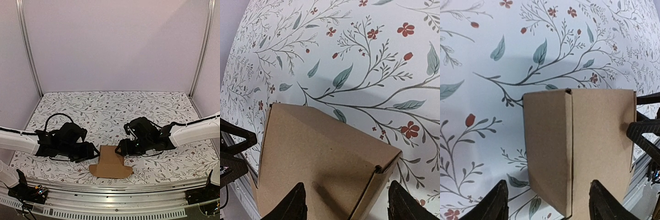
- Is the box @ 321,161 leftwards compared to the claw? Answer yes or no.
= Yes
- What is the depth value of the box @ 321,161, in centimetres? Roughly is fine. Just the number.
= 10
